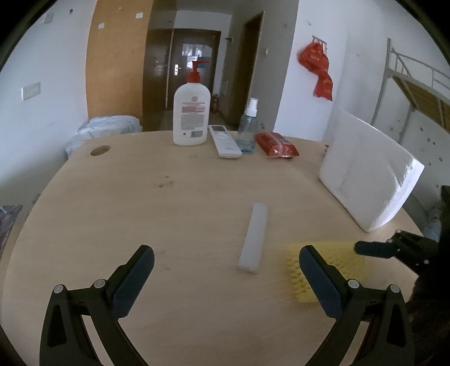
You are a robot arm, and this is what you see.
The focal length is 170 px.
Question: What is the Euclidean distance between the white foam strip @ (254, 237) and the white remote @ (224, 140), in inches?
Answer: 10.2 inches

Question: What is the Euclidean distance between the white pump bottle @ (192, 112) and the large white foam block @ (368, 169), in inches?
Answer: 14.2 inches

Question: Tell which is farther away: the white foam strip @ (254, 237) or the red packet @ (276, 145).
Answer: The red packet

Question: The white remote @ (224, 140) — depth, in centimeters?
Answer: 38.8 centimeters

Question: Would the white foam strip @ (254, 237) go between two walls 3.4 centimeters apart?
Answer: Yes

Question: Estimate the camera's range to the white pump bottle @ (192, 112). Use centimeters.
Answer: 33.4 centimeters

